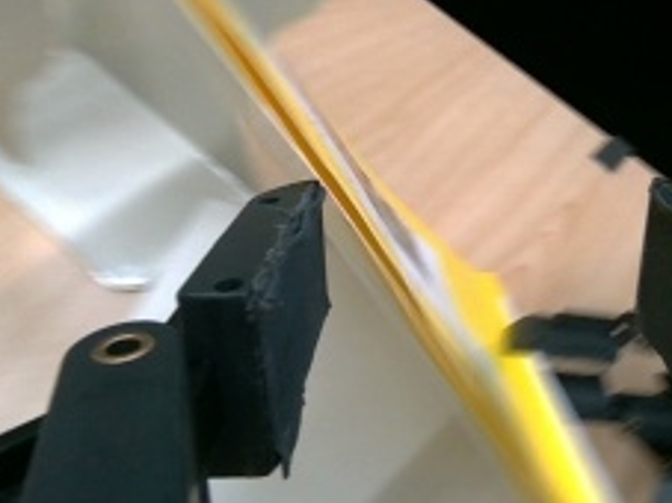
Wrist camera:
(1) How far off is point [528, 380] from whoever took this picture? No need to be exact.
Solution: roughly 23 centimeters
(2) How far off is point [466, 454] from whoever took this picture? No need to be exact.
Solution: roughly 29 centimeters
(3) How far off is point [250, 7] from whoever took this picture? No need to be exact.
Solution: roughly 28 centimeters
